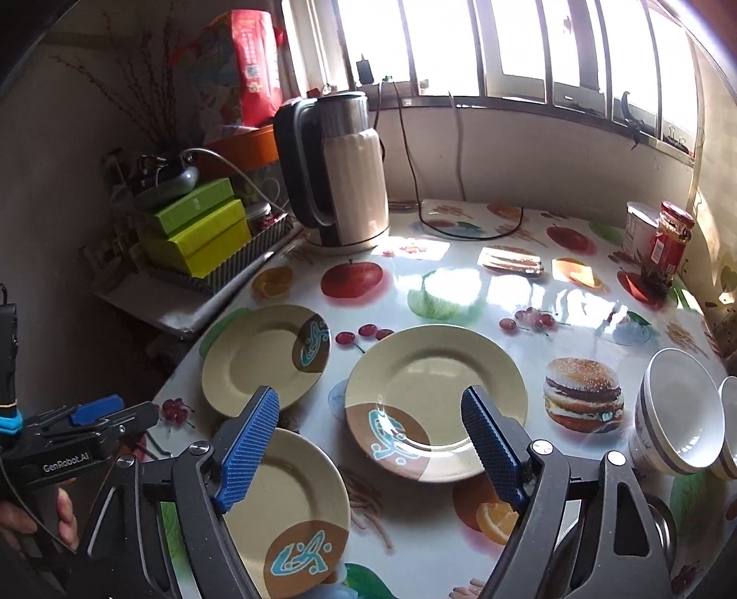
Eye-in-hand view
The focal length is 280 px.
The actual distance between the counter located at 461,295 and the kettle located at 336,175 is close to 22 centimeters.
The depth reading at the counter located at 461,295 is 32 centimeters.
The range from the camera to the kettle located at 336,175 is 34 centimeters.
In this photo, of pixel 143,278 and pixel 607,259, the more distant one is pixel 143,278.
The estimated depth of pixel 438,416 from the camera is 21 centimeters.
